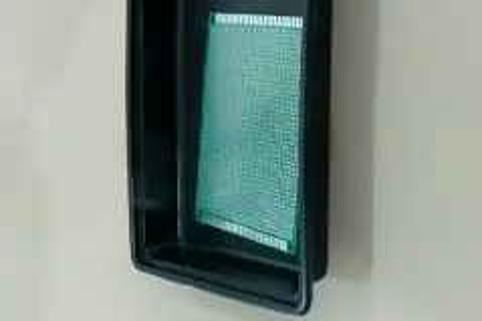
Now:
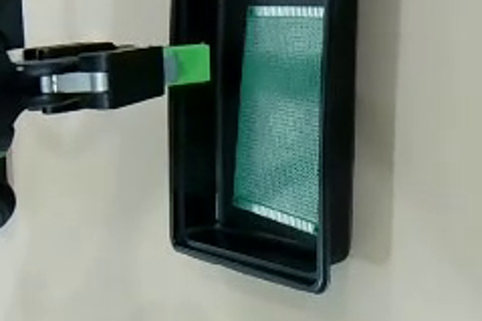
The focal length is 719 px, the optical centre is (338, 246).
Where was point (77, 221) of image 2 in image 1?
[25, 240]
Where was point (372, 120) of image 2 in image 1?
[341, 126]
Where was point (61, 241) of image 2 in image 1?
[9, 261]
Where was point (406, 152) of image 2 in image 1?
[379, 158]
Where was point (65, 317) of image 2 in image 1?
out of view
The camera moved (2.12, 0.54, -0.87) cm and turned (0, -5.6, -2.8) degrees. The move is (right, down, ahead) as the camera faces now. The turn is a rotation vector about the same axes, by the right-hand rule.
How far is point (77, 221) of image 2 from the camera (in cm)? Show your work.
In image 1: (25, 240)
Lens distortion: too large to triangulate
Depth by eye ≈ 60.6 cm
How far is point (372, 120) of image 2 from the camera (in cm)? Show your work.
In image 1: (341, 126)
Lens distortion: small
Corrected for the turn = (341, 126) rotated by (0, 5.6, 2.8) degrees = (417, 127)
Shift in x = 417 - 372 = 45 px
Pixels from centre = 417 - 338 = 79 px
Depth = (focal length * move right - pixels from centre * move ahead) / shift = (719 * 2.12 - 79 * (-0.87)) / 45 = (1524.28 - (-68.73)) / 45 = 1593.01 / 45 = 35.4 cm
